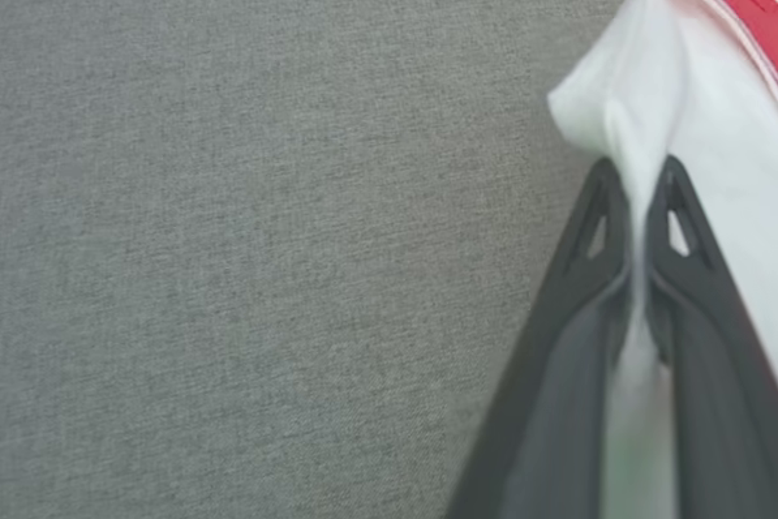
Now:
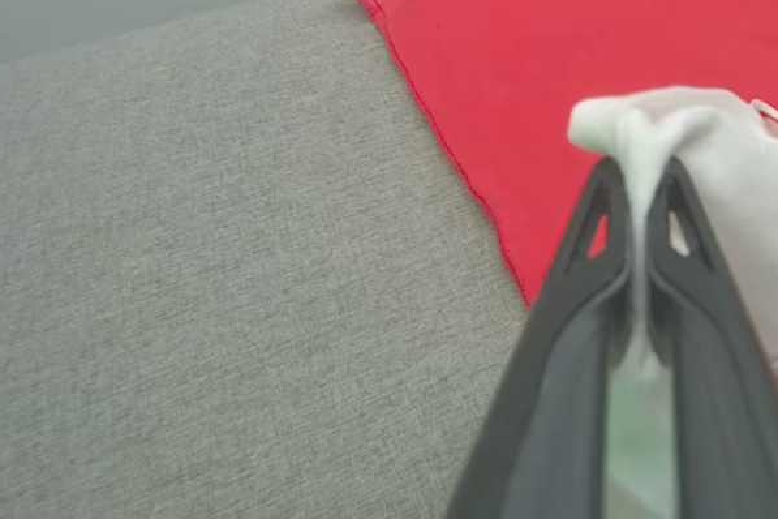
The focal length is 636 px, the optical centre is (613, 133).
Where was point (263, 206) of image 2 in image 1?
[418, 84]
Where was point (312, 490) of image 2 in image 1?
[461, 359]
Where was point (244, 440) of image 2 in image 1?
[406, 304]
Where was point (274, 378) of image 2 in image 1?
[430, 255]
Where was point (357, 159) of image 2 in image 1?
[504, 54]
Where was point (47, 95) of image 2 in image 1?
out of view
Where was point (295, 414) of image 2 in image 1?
[448, 290]
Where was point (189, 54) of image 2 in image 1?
out of view
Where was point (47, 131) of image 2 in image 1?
out of view
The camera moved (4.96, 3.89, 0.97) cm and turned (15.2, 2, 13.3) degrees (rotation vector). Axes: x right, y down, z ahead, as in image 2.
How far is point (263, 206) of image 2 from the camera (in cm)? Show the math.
Same point in image 1: (418, 84)
Lens distortion: small
With the camera's turn undone = (418, 84) rotated by (-15.2, -2, -13.3) degrees = (402, 304)
Shift in x = 402 - 263 = 139 px
Pixels from centre = 402 - 613 = -211 px
Depth = (focal length · move right - pixels from centre · move ahead) / shift = (636 · 4.96 - (-211) · 0.97) / 139 = (3154.56 - (-204.67)) / 139 = 3359.23 / 139 = 24.2 cm
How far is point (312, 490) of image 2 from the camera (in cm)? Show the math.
Same point in image 1: (461, 359)
Lens distortion: too large to triangulate
Depth by eye ≈ 16.9 cm
